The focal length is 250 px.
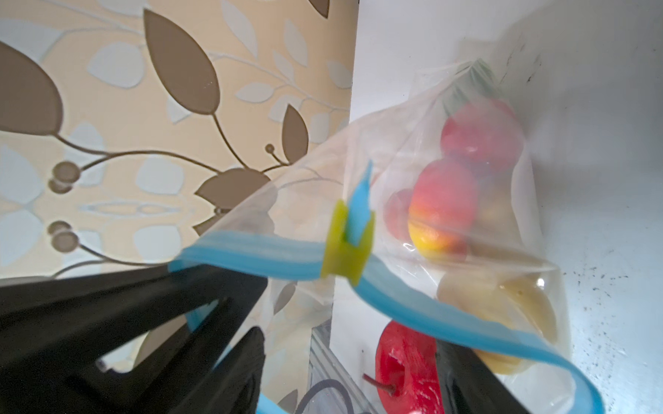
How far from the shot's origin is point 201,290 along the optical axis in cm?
9.0

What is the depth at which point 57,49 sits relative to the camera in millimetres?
353

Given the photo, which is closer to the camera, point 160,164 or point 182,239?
point 160,164

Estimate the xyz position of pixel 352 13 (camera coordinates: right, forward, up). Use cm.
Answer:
(4.7, 53.7, 40.3)

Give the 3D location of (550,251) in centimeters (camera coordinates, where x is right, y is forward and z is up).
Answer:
(18.3, 19.6, -3.5)

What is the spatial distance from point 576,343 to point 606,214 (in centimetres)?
9.5

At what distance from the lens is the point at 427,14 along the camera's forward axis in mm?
316

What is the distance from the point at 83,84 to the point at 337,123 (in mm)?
405

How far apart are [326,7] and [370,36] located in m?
0.159

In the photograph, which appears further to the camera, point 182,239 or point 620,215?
point 182,239

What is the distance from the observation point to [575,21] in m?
0.181

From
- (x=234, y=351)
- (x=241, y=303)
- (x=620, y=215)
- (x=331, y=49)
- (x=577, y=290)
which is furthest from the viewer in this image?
(x=331, y=49)

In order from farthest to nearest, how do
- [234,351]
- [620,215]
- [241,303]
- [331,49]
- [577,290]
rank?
[331,49], [577,290], [620,215], [241,303], [234,351]

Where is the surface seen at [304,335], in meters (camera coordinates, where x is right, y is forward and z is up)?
(-0.059, 0.590, -0.276)

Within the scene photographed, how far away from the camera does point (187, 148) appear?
1.423 feet

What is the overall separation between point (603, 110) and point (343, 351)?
0.487 metres

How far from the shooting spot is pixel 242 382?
0.081 m

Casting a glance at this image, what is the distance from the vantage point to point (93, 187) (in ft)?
1.277

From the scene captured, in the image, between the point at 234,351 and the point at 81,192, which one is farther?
the point at 81,192

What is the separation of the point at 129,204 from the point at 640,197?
579 millimetres

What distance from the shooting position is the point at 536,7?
0.205 metres

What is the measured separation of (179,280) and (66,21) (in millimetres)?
476

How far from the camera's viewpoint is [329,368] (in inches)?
20.33
